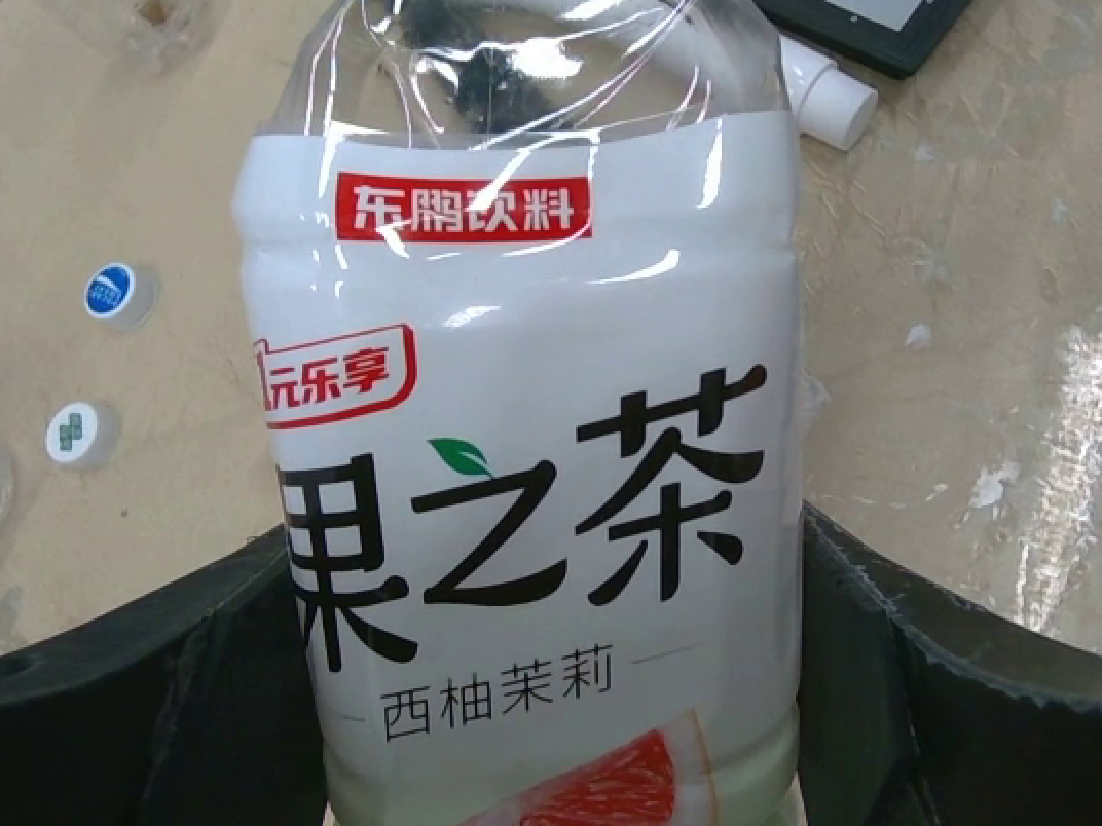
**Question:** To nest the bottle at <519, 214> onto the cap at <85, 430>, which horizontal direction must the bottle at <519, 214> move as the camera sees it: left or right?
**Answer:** left

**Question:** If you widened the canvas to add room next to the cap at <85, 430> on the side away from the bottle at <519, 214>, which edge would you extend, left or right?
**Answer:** left

